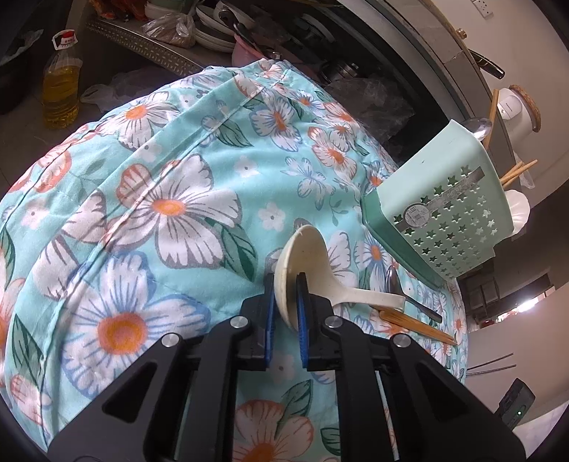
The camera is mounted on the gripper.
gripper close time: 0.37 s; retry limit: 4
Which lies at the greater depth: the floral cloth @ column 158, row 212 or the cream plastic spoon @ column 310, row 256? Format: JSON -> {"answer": "cream plastic spoon"}
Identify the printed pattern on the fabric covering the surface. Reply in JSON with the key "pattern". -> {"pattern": "floral"}
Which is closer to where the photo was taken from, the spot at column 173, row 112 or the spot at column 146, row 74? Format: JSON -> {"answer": "spot at column 173, row 112"}
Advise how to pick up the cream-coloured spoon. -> Grip it gently by its handle.
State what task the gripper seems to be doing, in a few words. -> Picking up or placing a cream spoon
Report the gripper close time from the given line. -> 0.37 s
